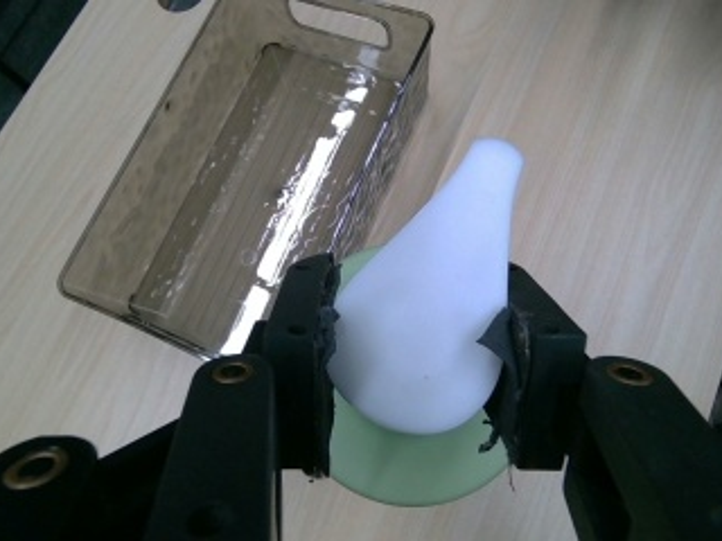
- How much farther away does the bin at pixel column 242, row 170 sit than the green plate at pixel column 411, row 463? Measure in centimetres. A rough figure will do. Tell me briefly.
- By about 25 cm.
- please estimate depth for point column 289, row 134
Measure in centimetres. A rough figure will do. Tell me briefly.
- It's 40 cm away.
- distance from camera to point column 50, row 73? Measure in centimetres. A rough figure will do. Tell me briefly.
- About 44 cm.
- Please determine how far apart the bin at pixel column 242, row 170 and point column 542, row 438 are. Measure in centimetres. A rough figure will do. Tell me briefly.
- About 35 cm apart.
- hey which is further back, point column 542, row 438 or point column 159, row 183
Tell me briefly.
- That would be point column 159, row 183.
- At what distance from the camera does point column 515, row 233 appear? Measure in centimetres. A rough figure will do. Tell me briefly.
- 36 cm from the camera.
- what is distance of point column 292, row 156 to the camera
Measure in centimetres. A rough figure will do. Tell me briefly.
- Approximately 39 cm.
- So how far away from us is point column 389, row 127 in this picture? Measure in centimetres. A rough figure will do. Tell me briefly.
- Close to 31 cm.
